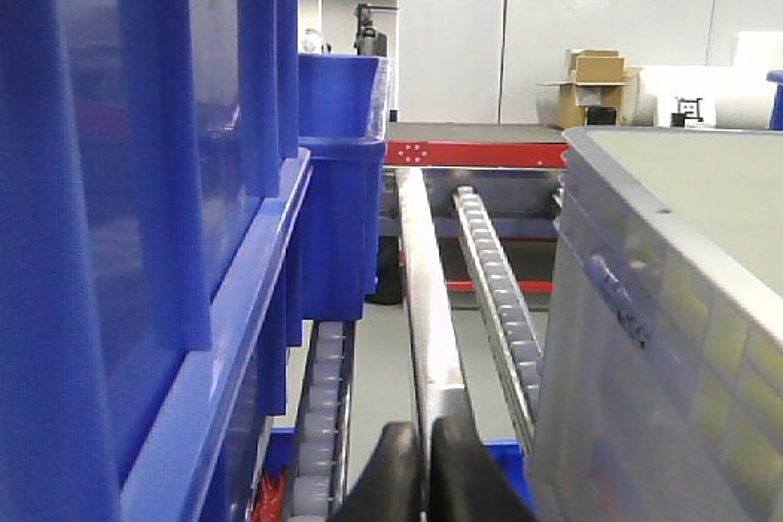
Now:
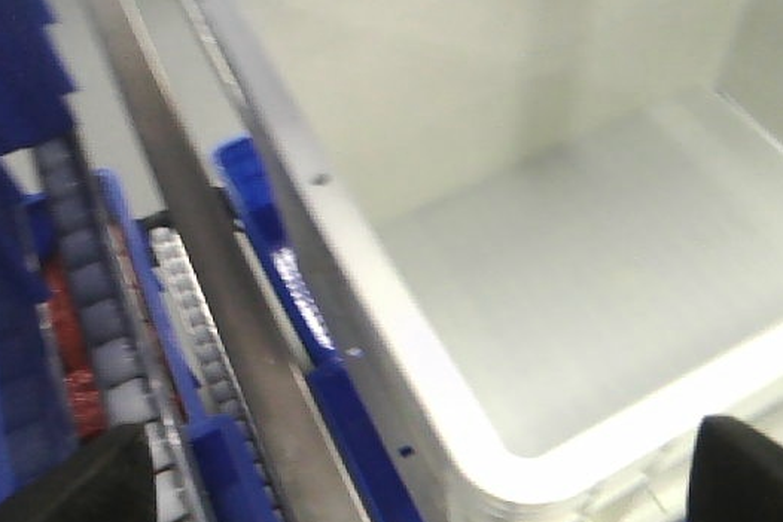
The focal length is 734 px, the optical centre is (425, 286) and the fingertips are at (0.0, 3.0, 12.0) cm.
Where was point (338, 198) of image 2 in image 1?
[682, 226]
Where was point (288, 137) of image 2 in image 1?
[629, 191]
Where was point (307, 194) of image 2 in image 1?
[650, 217]
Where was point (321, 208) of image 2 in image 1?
[663, 224]
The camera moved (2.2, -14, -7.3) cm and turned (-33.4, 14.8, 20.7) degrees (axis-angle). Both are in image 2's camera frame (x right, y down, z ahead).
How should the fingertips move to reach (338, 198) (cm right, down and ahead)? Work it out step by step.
Same point in image 1: (682, 226)
Lens distortion: small
Corrected for the turn = (682, 226) rotated by (33.4, -14.8, -20.7) degrees = (388, -344)
Disparity in y = -344 - 198 = -542 px
Pixels from centre = -344 - 286 = -630 px
Depth = (focal length * move down - pixels from centre * move ahead) / disparity = (734 * (-14) - (-630) * (-7.3)) / (-542) = (-10276 - 4599) / (-542) = -14875 / (-542) = 27.4 cm
Right of the camera = (x - centre x) * depth / focal length = (338 - 425) * 27.4 / 734 = -3.2 cm
Down from the camera = (y - centre y) * depth / focal length = (198 - 286) * 27.4 / 734 = -3.3 cm
Offset = (right, down, depth) - fingertips = (-3.2, -3.3, 27.4) - (0.0, 3.0, 12.0) = (-3.2, -6.3, 15.4) cm
Would closing now pinch that exact spot? no
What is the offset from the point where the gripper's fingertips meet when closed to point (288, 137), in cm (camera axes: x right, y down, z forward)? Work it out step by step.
Same point in image 1: (629, 191)
Lens distortion: small
Corrected for the turn = (629, 191) rotated by (33.4, -14.8, -20.7) degrees = (312, -382)
Disparity in y = -382 - 137 = -519 px
Pixels from centre = -382 - 286 = -668 px
Depth = (focal length * move down - pixels from centre * move ahead) / disparity = (734 * (-14) - (-668) * (-7.3)) / (-519) = (-10276 - 4876.4) / (-519) = -15152.4 / (-519) = 29.2 cm
Right of the camera = (x - centre x) * depth / focal length = (288 - 425) * 29.2 / 734 = -5.5 cm
Down from the camera = (y - centre y) * depth / focal length = (137 - 286) * 29.2 / 734 = -5.9 cm
Offset = (right, down, depth) - fingertips = (-5.5, -5.9, 29.2) - (0.0, 3.0, 12.0) = (-5.5, -8.9, 17.2) cm
Would closing now pinch that exact spot? no
